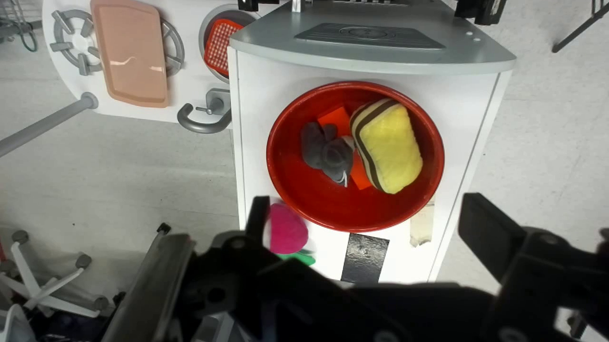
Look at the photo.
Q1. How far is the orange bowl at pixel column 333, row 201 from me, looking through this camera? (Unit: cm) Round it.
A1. 38cm, roughly.

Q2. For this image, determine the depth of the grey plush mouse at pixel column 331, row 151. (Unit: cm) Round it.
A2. Somewhere near 31cm.

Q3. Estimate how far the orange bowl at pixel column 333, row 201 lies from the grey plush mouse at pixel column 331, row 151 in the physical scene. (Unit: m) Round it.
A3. About 0.08m.

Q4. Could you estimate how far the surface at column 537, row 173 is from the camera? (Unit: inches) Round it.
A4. Approximately 47in.

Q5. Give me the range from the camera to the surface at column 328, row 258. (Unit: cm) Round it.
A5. 45cm.

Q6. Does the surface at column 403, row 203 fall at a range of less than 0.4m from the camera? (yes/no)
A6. Yes

